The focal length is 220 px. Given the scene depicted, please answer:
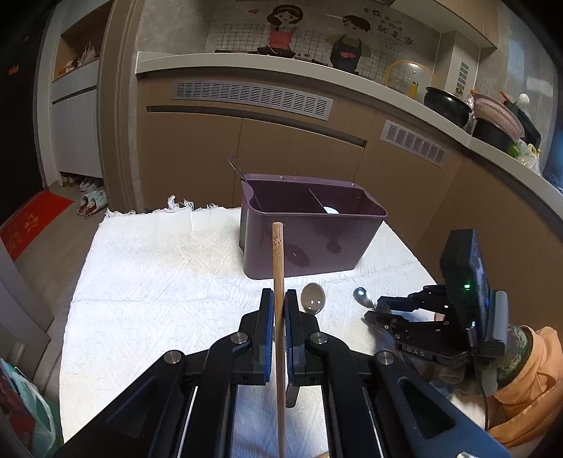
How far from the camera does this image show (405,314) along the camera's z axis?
0.272 metres

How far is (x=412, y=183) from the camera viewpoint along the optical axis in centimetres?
71.3

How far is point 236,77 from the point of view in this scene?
57.9cm

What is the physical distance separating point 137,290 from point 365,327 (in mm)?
292

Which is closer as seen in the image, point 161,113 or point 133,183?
point 161,113

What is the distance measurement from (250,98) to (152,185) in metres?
0.627

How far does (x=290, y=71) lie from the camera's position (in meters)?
0.531

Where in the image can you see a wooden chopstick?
(278, 317)

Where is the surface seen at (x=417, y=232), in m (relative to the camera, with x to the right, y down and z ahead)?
(0.621, -0.032, 0.844)

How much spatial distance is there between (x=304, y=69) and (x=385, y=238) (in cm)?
55.8

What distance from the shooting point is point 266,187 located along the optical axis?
276mm

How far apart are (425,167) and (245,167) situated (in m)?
0.703

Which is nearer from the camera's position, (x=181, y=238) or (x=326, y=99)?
(x=181, y=238)

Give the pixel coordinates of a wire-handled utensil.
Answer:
(241,175)

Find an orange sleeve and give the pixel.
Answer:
(530, 384)

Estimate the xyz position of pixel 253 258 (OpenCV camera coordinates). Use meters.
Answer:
(-0.031, 0.022, 0.254)

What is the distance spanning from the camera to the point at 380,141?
2.121 ft

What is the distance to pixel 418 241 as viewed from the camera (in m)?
0.869

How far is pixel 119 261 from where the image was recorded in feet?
0.789

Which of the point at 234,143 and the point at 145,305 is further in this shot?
the point at 234,143
